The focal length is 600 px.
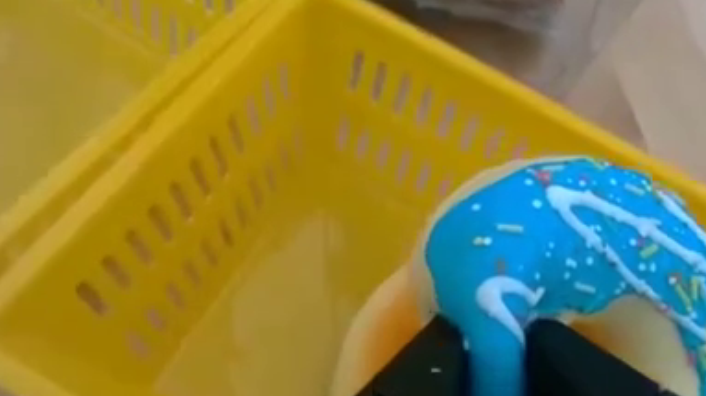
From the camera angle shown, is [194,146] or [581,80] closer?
[194,146]

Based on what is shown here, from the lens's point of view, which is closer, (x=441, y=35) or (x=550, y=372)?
(x=550, y=372)

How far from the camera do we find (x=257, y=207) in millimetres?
177

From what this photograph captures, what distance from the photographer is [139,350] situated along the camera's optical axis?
5.87 inches

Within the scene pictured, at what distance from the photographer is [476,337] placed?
89 millimetres

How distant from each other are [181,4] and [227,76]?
0.055m

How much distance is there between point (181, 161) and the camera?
0.140 m

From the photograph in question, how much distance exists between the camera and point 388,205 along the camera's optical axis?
18.5cm

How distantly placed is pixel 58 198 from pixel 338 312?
78 millimetres

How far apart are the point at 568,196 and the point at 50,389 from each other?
0.091 metres

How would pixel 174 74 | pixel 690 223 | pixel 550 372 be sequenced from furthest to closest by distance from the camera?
1. pixel 174 74
2. pixel 690 223
3. pixel 550 372

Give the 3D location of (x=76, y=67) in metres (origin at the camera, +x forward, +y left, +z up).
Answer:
(0.203, 0.086, 0.041)

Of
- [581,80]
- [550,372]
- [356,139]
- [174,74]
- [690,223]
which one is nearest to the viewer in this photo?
[550,372]

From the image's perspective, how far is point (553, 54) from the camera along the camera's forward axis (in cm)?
22.9

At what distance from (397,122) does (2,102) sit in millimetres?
120

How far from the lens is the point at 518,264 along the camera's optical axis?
0.305 ft

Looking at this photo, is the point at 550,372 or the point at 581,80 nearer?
the point at 550,372

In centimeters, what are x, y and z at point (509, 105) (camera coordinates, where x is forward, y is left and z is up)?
(14.3, -3.8, 2.2)

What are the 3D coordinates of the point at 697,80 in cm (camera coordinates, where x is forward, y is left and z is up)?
(23.5, -14.4, 5.0)

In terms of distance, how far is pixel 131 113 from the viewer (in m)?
0.131

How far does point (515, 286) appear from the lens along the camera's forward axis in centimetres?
9.1

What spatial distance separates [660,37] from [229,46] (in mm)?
192

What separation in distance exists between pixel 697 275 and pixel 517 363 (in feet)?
0.134
